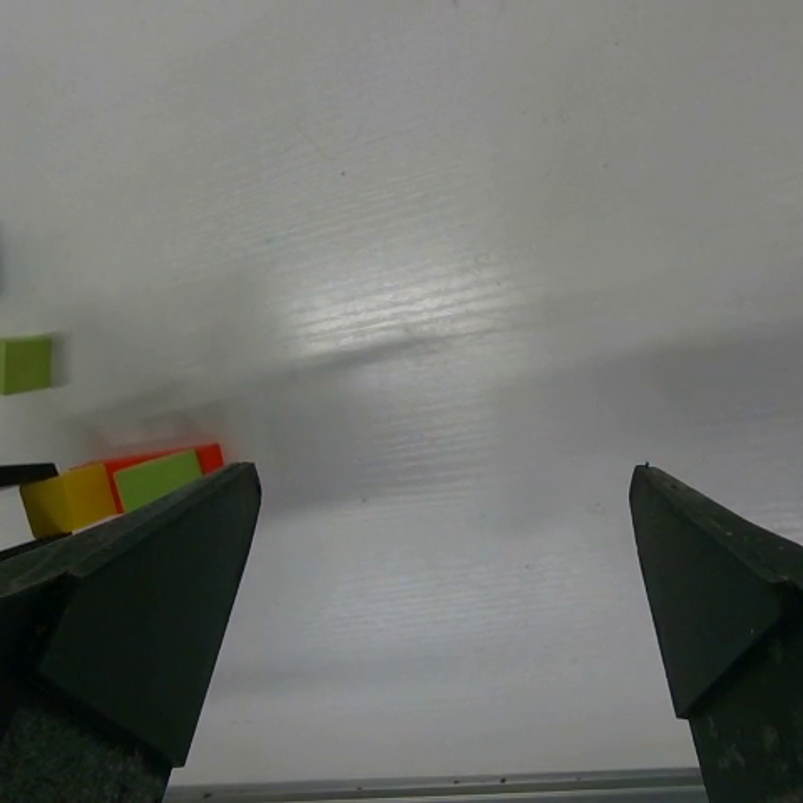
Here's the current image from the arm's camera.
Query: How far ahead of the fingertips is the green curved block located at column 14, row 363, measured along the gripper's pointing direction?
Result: 4.7 inches.
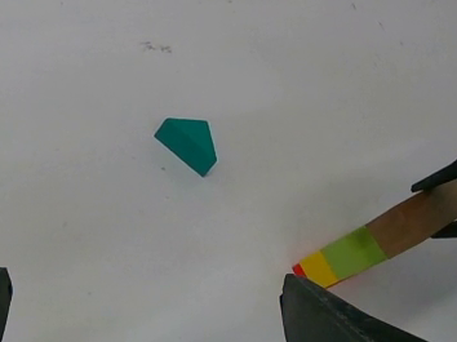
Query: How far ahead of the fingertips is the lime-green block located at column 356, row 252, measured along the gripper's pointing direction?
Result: 4.3 inches.
